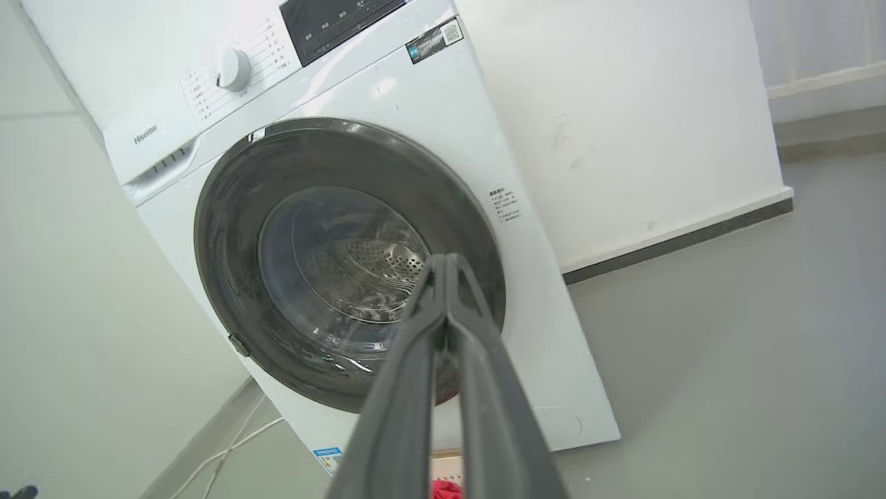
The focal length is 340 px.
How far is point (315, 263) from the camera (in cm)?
58.2
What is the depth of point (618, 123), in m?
0.920
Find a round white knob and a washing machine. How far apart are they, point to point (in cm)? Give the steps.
Round white knob: at (232, 78), depth: about 43.7 cm
Washing machine: at (315, 163), depth: about 44.3 cm
Offset in the image plane: about 15.5 cm
Depth offset = 44.3 - 43.7 = 0.6 cm
Straight-line distance = sqrt(offset in the image plane^2 + depth offset^2) = sqrt(15.5^2 + 0.6^2) = 15.5 cm
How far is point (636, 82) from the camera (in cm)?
87.6
